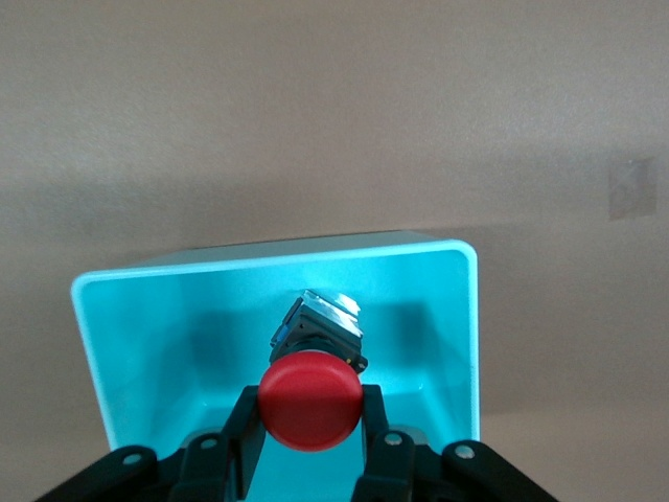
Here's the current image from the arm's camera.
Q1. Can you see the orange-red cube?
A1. No

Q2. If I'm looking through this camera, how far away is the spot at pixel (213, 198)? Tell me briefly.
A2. Its depth is about 21 centimetres.

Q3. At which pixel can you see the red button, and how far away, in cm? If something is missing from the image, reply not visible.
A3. (310, 401), 14 centimetres

